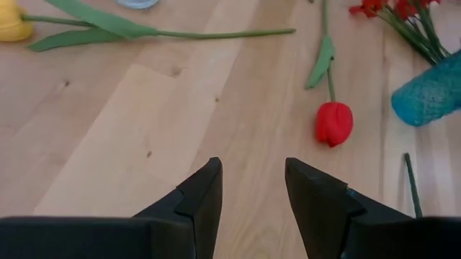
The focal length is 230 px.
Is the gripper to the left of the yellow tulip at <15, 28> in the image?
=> Nope.
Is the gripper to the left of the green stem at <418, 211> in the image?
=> Yep.
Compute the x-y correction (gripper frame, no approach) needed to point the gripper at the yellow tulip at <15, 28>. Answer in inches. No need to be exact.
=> Left: 8in, up: 3in.
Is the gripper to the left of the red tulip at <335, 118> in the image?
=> Yep.
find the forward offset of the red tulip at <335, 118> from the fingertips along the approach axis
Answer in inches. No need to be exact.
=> 5in.
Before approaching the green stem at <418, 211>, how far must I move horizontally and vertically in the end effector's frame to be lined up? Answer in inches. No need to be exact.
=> Right: 7in, down: 4in.
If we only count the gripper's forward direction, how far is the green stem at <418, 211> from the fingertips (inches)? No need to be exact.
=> 4in.
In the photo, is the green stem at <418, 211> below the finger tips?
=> Yep.
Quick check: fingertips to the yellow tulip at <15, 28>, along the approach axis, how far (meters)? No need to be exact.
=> 0.13m.
